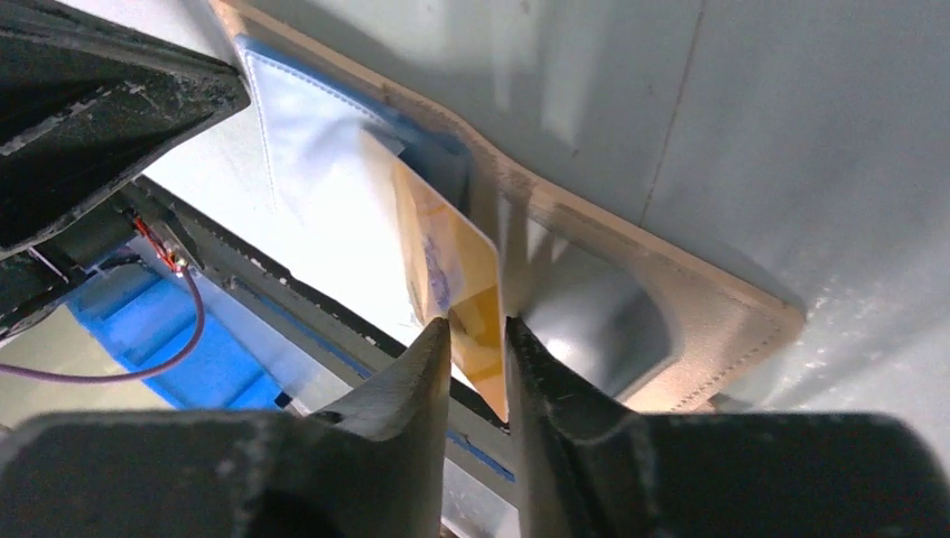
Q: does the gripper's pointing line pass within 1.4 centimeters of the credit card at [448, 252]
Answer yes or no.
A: No
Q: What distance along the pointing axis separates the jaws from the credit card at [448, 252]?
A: Approximately 6 millimeters
